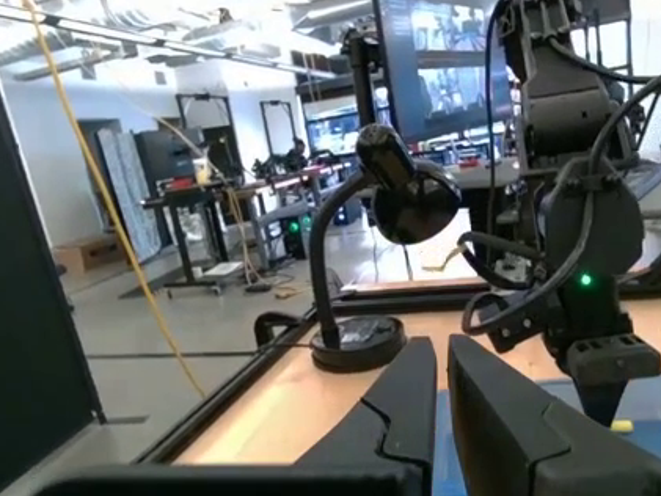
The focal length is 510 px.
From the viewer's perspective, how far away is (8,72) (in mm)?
4750

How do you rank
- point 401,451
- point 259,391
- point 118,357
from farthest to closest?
point 118,357 → point 259,391 → point 401,451

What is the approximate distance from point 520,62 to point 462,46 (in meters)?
1.02

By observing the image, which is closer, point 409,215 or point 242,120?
point 409,215

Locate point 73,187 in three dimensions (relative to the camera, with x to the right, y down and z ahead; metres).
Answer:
(-2.446, -0.574, 5.175)

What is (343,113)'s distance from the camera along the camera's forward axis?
506.1 cm

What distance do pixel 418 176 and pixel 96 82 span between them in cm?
515.5

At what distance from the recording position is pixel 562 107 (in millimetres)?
377

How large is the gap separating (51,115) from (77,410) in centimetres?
347.5

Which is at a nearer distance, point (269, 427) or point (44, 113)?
point (269, 427)

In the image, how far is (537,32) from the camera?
1.386ft

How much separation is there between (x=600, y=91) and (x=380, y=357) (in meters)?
0.40

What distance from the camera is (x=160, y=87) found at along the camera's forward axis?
5.17 meters

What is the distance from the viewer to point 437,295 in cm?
79.9

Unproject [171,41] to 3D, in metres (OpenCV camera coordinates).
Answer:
(-1.410, -1.857, 4.808)

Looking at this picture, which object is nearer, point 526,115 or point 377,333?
point 526,115

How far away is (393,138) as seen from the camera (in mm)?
610

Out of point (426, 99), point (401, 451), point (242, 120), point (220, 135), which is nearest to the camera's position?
point (401, 451)

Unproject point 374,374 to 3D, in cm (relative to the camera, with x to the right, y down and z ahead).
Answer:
(5.5, 15.5, 61.6)

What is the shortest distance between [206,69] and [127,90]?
0.76 meters

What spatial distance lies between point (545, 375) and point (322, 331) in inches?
11.42

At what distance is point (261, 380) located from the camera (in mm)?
675

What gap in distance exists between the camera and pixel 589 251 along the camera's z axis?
1.010ft
